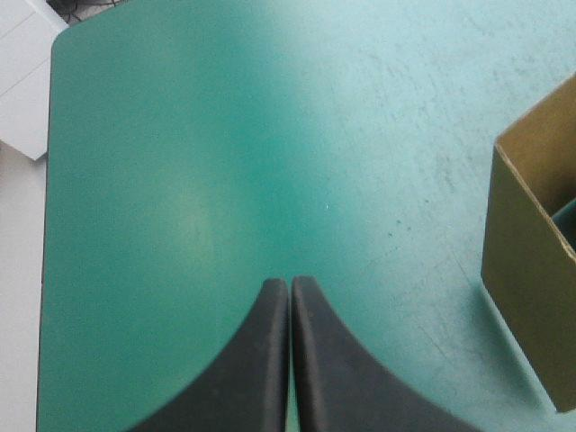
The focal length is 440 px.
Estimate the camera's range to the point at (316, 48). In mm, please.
493 mm or so.
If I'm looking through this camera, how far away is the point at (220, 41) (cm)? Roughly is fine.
The camera is 54 cm from the point at (220, 41).
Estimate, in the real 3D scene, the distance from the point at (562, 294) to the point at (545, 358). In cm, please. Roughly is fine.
Somewhere around 8 cm.
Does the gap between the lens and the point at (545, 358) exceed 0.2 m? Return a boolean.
true
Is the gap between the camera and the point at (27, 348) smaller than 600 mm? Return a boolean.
false
